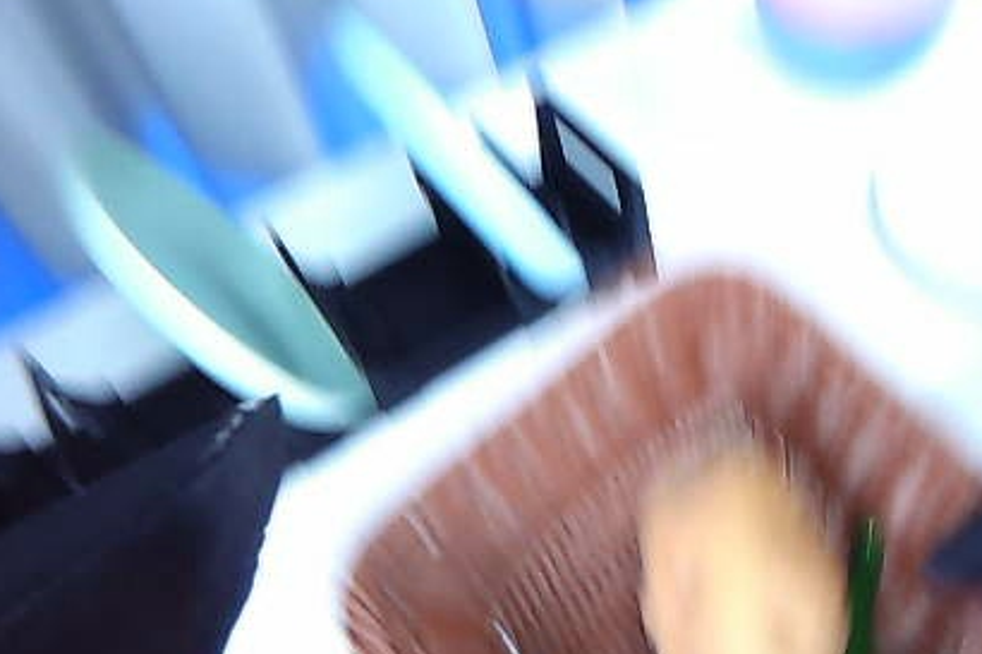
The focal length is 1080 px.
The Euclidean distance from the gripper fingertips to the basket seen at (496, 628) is 14.4 in.
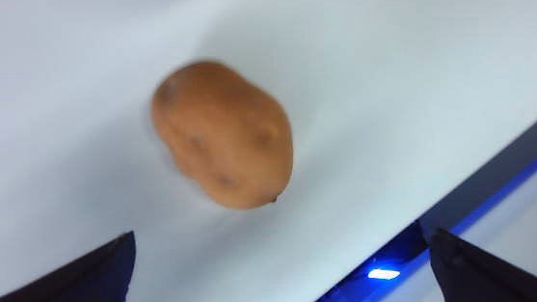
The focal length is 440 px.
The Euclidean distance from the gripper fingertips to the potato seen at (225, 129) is 3.9 in.
